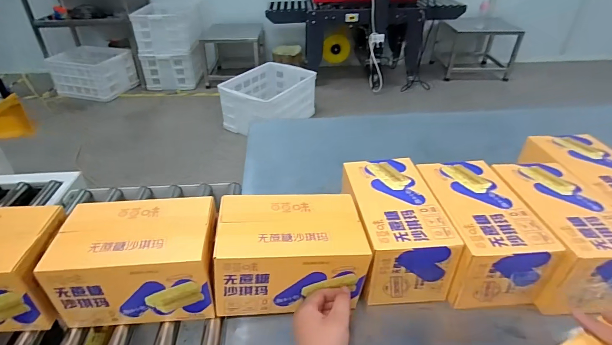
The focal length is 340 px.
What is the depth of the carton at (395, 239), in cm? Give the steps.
Opposite edges: (402, 158), (402, 304)
True span ~ 26.1 cm
Span in the image = 304 - 158 = 146 px
Distance = focal length * true span / span in the image = 340 * 26.1 / 146 = 60.8 cm
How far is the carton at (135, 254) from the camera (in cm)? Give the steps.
Opposite edges: (33, 269), (211, 268)
True span ~ 27.8 cm
Span in the image = sqrt((211 - 33)**2 + (269 - 268)**2) = 178 px
Distance = focal length * true span / span in the image = 340 * 27.8 / 178 = 53.1 cm
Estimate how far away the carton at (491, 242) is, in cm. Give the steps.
Opposite edges: (418, 164), (530, 303)
True span ~ 31.5 cm
Span in the image = sqrt((530 - 418)**2 + (303 - 164)**2) = 179 px
Distance = focal length * true span / span in the image = 340 * 31.5 / 179 = 59.8 cm
